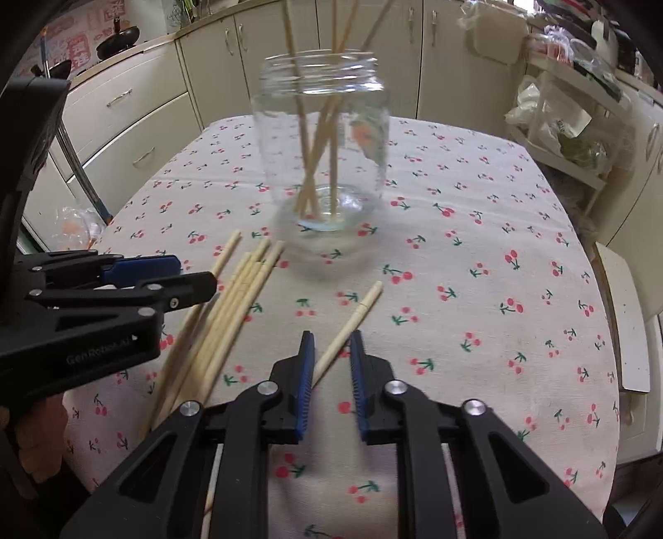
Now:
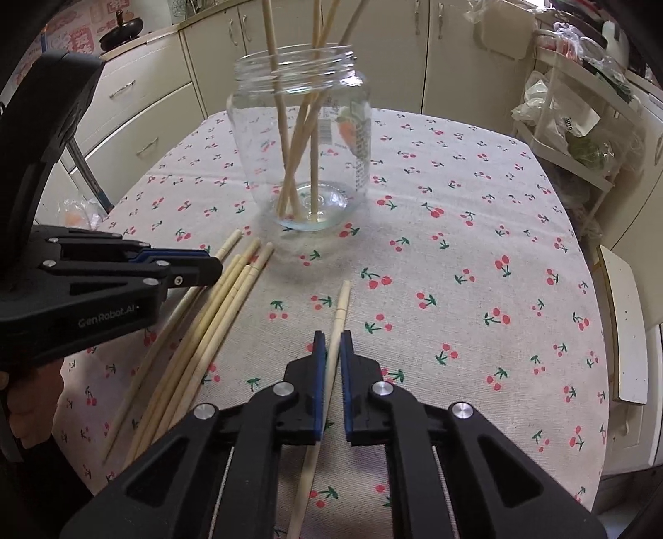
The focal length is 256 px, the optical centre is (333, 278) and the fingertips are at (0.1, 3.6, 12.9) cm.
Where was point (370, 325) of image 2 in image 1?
[397, 318]
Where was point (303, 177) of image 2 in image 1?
[319, 179]
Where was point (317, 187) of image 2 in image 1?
[336, 188]
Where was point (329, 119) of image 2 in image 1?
[343, 123]
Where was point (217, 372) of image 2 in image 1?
[244, 372]
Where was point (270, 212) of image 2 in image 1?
[288, 213]
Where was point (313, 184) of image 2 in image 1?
[333, 185]
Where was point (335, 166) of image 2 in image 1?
[344, 169]
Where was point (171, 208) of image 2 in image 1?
[181, 211]
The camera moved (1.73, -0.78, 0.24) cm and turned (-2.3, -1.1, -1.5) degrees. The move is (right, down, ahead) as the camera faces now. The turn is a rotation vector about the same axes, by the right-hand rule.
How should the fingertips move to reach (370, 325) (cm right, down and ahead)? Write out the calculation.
In image 1: (397, 318)
Lens distortion: small
With the camera's turn undone = (397, 318) rotated by (2.3, 1.1, 1.5) degrees = (401, 309)
Parallax in x = 401 − 370 = 31 px
Pixels from centre = 401 − 333 = 68 px
Depth = (focal length × move right − pixels from centre × move ahead) ÷ parallax = (256 × 1.73 − 68 × 0.24) ÷ 31 = (442.88 − 16.32) ÷ 31 = 426.56 ÷ 31 = 13.8 cm
Right of the camera = (x − centre x) × depth ÷ focal length = (370 − 333) × 13.8 ÷ 256 = 2.0 cm
Down from the camera = (y − centre y) × depth ÷ focal length = (325 − 278) × 13.8 ÷ 256 = 2.5 cm
Offset = (right, down, depth) − fingertips = (2.0, 2.5, 13.8) − (0.1, 3.6, 12.9) = (1.9, -1.1, 0.9) cm
Between the fingers? maybe
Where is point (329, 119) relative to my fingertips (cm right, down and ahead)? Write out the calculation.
In image 1: (343, 123)
Lens distortion: too large to triangulate
Depth ≈ 11.2 cm
Right of the camera ≈ -0.2 cm
Down from the camera ≈ -8.1 cm
Offset = (right, down, depth) − fingertips = (-0.2, -8.1, 11.2) − (0.1, 3.6, 12.9) = (-0.3, -11.7, -1.7) cm
Between the fingers? no
